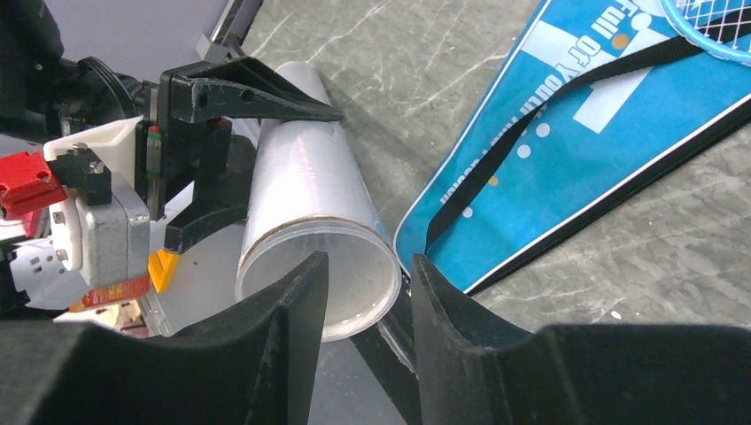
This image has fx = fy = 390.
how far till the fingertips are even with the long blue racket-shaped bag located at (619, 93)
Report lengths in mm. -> 188 mm or so.
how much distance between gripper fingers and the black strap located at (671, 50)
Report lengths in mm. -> The gap is 295 mm.
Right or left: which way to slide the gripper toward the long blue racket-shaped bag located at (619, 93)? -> Looks like right.
